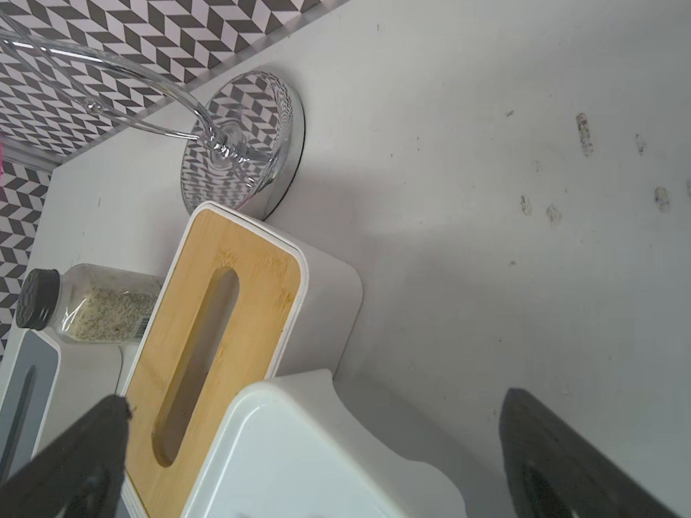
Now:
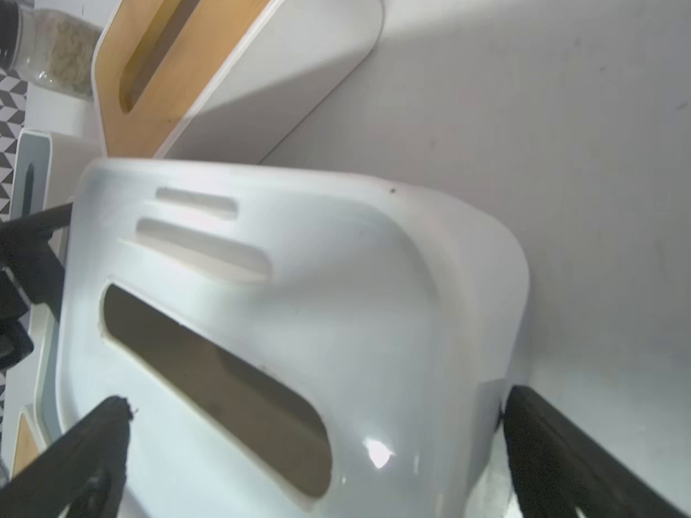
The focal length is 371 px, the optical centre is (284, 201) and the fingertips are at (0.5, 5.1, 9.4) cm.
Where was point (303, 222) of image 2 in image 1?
out of view
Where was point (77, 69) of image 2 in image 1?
[98, 328]
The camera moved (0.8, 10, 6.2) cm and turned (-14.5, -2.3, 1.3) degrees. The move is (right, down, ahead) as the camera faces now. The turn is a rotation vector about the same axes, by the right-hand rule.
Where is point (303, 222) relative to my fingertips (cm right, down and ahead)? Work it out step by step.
In image 1: out of view, so can't triangulate
Depth by eye: about 10.0 cm
Right of the camera = (x - centre x) * depth / focal length = (303 - 284) * 10.0 / 371 = 0.5 cm
Down from the camera = (y - centre y) * depth / focal length = (222 - 201) * 10.0 / 371 = 0.6 cm
Offset = (right, down, depth) - fingertips = (0.5, 0.6, 10.0) - (0.5, 5.1, 9.4) = (0.0, -4.5, 0.6) cm
If I closed now, would that point be between the fingertips? no
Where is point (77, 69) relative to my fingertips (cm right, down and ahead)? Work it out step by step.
In image 1: (98, 328)
Lens distortion: small, but non-square pixels can throw off triangulation
Depth by eye: about 26.3 cm
Right of the camera: about -14.8 cm
Down from the camera: about -8.8 cm
Offset = (right, down, depth) - fingertips = (-14.8, -8.8, 26.3) - (0.5, 5.1, 9.4) = (-15.3, -13.9, 16.9) cm
If I closed now, would that point be between the fingertips? no
